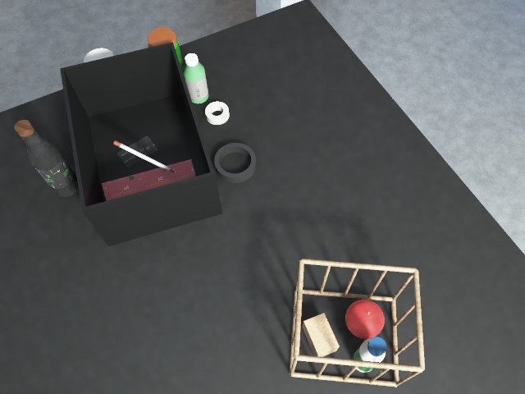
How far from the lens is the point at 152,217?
1001 mm

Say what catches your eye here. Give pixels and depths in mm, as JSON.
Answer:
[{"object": "box", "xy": [320, 336], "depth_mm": 906}, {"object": "bottle", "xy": [195, 79], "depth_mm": 1162}]

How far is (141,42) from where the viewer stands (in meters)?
2.61

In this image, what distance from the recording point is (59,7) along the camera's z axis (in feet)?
9.02

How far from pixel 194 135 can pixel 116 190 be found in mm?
259

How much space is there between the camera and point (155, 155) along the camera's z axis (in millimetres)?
1161

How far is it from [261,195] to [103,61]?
471 millimetres

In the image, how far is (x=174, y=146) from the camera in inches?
46.17

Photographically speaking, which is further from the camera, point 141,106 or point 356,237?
point 141,106

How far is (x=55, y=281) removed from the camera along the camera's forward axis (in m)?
1.01

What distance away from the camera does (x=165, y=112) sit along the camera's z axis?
1.22 meters

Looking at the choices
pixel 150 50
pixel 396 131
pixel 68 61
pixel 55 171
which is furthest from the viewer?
pixel 68 61

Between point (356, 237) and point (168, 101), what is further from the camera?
point (168, 101)

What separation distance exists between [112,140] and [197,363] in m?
0.58

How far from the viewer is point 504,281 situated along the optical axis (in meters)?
1.00

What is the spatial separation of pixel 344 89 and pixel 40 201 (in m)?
0.80

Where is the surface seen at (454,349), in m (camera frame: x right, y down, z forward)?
(0.377, 0.298, 0.936)

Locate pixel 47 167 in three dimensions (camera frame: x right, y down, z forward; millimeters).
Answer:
(-450, -63, 1003)
